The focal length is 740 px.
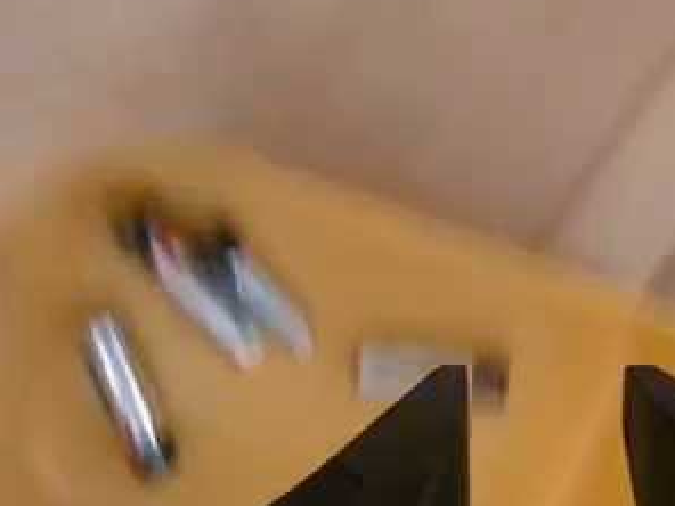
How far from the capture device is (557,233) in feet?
0.772

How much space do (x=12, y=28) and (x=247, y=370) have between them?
111mm

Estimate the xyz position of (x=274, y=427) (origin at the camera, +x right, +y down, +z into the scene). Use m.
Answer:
(-0.019, 0.056, 0.244)

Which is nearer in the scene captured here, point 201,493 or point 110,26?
point 110,26

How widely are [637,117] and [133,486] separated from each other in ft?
0.649

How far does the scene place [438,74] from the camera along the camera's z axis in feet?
0.705

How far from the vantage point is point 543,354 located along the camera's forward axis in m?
0.249

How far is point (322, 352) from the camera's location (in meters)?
0.239

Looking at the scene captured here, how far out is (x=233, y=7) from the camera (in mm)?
204

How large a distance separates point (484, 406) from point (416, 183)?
8.3 cm

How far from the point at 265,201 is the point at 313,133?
0.079 feet

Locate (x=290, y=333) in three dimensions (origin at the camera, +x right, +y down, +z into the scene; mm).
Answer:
(-13, 25, 235)

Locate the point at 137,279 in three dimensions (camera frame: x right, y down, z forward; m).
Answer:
(-0.055, 0.008, 0.224)

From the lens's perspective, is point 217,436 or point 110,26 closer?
point 110,26

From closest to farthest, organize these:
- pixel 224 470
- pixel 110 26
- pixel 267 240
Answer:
pixel 110 26 < pixel 267 240 < pixel 224 470

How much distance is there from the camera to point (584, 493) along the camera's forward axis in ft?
0.840

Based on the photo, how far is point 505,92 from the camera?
0.718 ft

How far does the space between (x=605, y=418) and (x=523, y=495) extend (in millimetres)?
42

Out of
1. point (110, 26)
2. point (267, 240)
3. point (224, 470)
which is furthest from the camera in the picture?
point (224, 470)

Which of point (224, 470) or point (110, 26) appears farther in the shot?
point (224, 470)

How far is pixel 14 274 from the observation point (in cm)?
21.9

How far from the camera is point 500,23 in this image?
8.35 inches

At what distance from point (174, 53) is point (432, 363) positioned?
0.399ft
